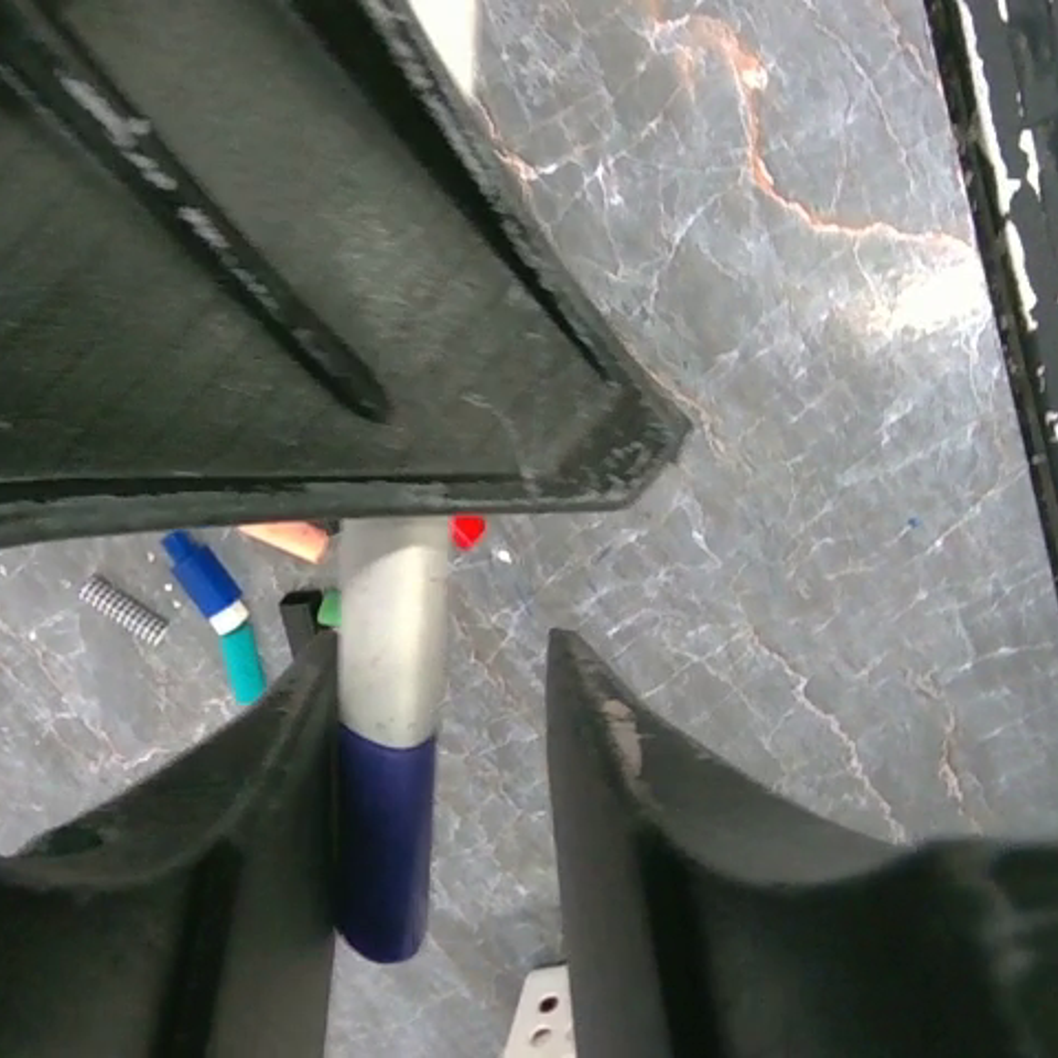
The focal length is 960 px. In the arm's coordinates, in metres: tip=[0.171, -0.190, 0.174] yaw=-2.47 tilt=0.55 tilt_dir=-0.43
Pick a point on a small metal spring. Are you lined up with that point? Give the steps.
Small metal spring: pixel (100, 594)
Going straight down, the gripper lands at: (449, 651)
Error right in the image ≈ -0.183 m
Error up in the image ≈ -0.087 m, ignoring height (the point only appears above the landing spot because of the viewpoint)
Image right, in the arm's axes = (cos(yaw), sin(yaw)) = (cos(-2.47), sin(-2.47)) = (-0.783, -0.622)
Image up, in the arm's axes = (-sin(yaw), cos(yaw)) = (0.622, -0.783)
Move = error right * image right + error up * image up = -0.183 * (-0.783, -0.622) + (-0.087) * (0.622, -0.783) = (0.089, 0.182) m
Goal = tip + move = (0.171, -0.190) + (0.089, 0.182) = (0.260, -0.008) m
Length of the move = sqrt(0.089^2 + 0.182^2) = 0.203 m
Lined up (within 0.02 m)? 0.203 >= 0.02, so no
